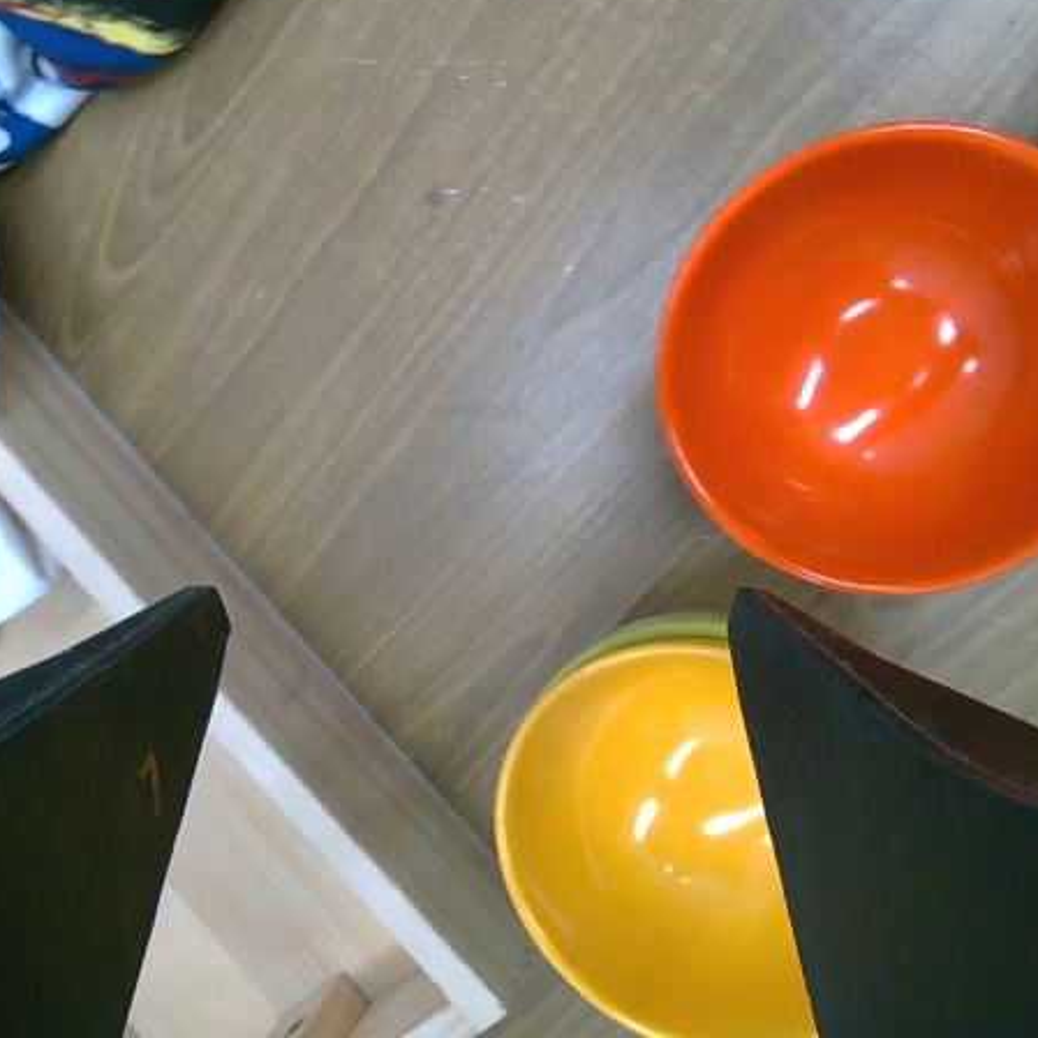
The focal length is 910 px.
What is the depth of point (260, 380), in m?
0.333
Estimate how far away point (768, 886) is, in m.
0.257
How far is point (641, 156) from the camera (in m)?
0.275
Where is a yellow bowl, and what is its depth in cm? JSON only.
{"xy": [632, 831], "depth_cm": 26.4}
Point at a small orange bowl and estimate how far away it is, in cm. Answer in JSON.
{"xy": [914, 334], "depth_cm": 23.6}
